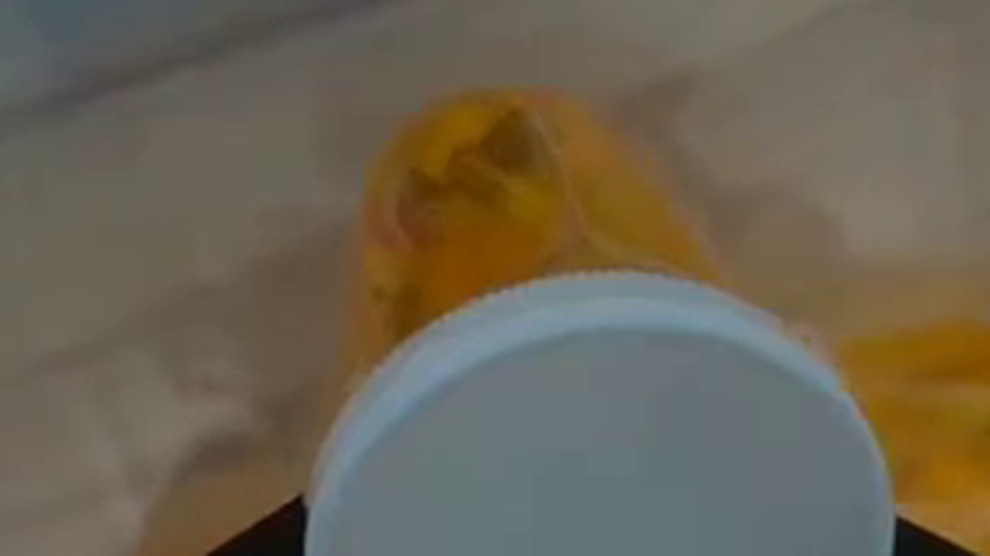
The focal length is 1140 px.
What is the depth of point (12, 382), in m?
0.16
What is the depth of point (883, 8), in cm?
15.3
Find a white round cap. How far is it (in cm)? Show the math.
Location: (603, 522)
Edges: (309, 528), (890, 528)
Apparent span = 890 - 309 = 581 px
True span ≈ 4.2 cm
Distance = focal length × true span / apparent span = 1140 × 4.2 / 581 = 8.2 cm
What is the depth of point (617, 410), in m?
0.08
